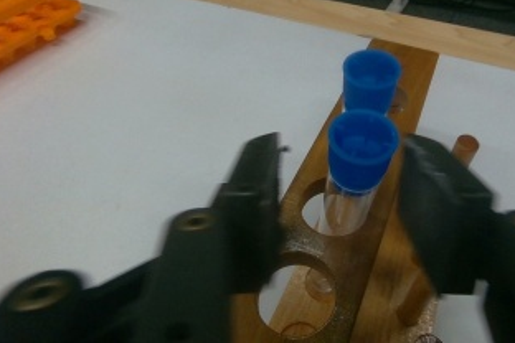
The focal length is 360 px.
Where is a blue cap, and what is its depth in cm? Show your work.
Position in the image: (362, 134)
Edge pixels: (363, 111), (363, 190)
Span in the image = 190 − 111 = 79 px
True span ≈ 1.7 cm
Depth = focal length × true span / span in the image = 360 × 1.7 / 79 = 7.7 cm
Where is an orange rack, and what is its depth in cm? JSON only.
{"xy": [12, 10], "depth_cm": 30.0}
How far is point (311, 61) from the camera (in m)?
0.318
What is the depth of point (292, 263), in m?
0.096
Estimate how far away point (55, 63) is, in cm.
31.9
